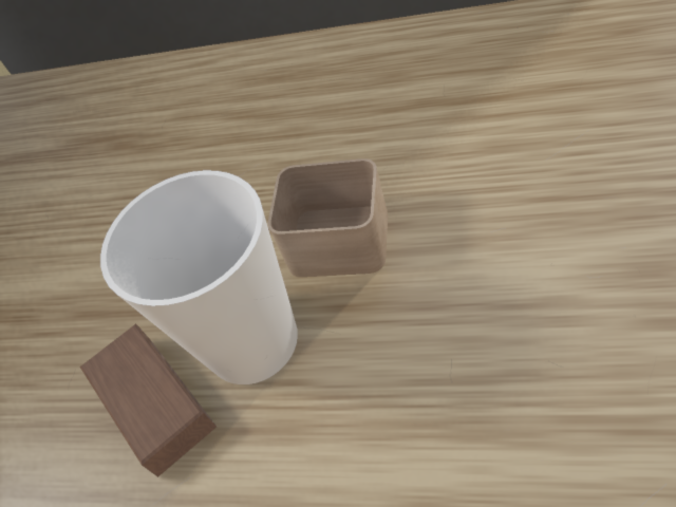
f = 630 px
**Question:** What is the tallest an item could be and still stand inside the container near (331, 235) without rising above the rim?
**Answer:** 1.8 in.

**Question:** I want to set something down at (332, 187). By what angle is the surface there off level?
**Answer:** 90 deg.

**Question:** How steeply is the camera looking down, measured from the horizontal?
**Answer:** 51 deg.

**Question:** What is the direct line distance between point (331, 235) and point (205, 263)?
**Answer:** 3.1 in.

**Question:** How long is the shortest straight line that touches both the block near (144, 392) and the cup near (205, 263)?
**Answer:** 0.6 in.

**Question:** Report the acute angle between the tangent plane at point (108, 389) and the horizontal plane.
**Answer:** 0 deg.

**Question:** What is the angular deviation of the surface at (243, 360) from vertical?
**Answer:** 7 deg.

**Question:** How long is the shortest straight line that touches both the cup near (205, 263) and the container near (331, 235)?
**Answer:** 0.7 in.

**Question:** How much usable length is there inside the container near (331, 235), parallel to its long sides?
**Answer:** 2.5 in.

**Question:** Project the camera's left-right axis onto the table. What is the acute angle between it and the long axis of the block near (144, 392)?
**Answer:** 50 deg.

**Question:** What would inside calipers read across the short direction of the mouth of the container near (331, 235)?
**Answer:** 2.2 in.

